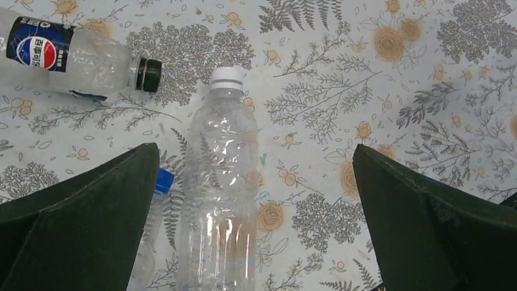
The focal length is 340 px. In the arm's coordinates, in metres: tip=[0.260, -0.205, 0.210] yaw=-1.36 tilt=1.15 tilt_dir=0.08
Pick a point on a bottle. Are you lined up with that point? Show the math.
Bottle: at (216, 270)
Going straight down, the gripper lands at: (203, 177)
Gap right in the picture ~ 0.016 m
Gap up in the picture ~ -0.086 m
Picture right, in the arm's axes = (cos(yaw), sin(yaw)) = (cos(-1.36), sin(-1.36)) = (0.209, -0.978)
Picture up, in the arm's axes = (-sin(yaw), cos(yaw)) = (0.978, 0.209)
Move = gap right * picture right + gap up * picture up = 0.016 * (0.209, -0.978) + (-0.086) * (0.978, 0.209) = (-0.081, -0.034) m
Goal = tip + move = (0.260, -0.205) + (-0.081, -0.034) = (0.179, -0.239) m
Length of the move = sqrt((-0.081)**2 + (-0.034)**2) = 0.088 m
Lined up (within 0.02 m)? 0.088 >= 0.02, so no
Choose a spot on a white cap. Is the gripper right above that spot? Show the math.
White cap: at (225, 77)
Going straight down, the gripper lands at: (203, 177)
Gap right in the picture ~ 0.010 m
Gap up in the picture ~ 0.086 m
Picture right, in the arm's axes = (cos(yaw), sin(yaw)) = (cos(-1.36), sin(-1.36)) = (0.209, -0.978)
Picture up, in the arm's axes = (-sin(yaw), cos(yaw)) = (0.978, 0.209)
Move = gap right * picture right + gap up * picture up = 0.010 * (0.209, -0.978) + 0.086 * (0.978, 0.209) = (0.086, 0.008) m
Goal = tip + move = (0.260, -0.205) + (0.086, 0.008) = (0.346, -0.197) m
Length of the move = sqrt(0.086**2 + 0.008**2) = 0.086 m
Lined up (within 0.02 m)? 0.086 >= 0.02, so no
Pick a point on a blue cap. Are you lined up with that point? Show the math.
Blue cap: at (165, 179)
Going straight down, the gripper lands at: (203, 177)
Gap right in the picture ~ -0.036 m
Gap up in the picture ~ -0.006 m
Picture right, in the arm's axes = (cos(yaw), sin(yaw)) = (cos(-1.36), sin(-1.36)) = (0.209, -0.978)
Picture up, in the arm's axes = (-sin(yaw), cos(yaw)) = (0.978, 0.209)
Move = gap right * picture right + gap up * picture up = -0.036 * (0.209, -0.978) + (-0.006) * (0.978, 0.209) = (-0.013, 0.034) m
Goal = tip + move = (0.260, -0.205) + (-0.013, 0.034) = (0.247, -0.171) m
Length of the move = sqrt((-0.013)**2 + 0.034**2) = 0.036 m
Lined up (within 0.02 m)? 0.036 >= 0.02, so no
